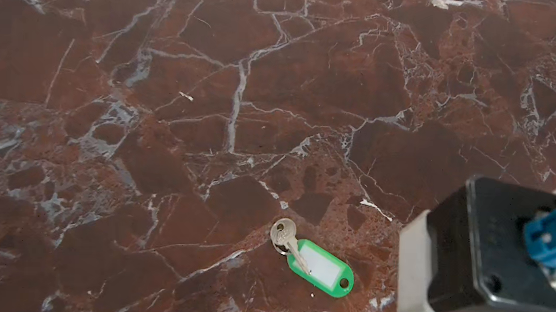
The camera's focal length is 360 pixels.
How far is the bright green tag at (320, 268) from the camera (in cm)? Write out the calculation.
Real size ≈ 4.0 cm
Opposite edges: (300, 255), (351, 288)
Size in the image = √((351 − 300)² + (288 − 255)²) = 61 px
Depth = focal length × real size / size in the image = 360 × 4.0 / 61 = 23.6 cm
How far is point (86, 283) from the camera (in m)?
0.214
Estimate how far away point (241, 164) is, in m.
0.264
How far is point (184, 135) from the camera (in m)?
0.265
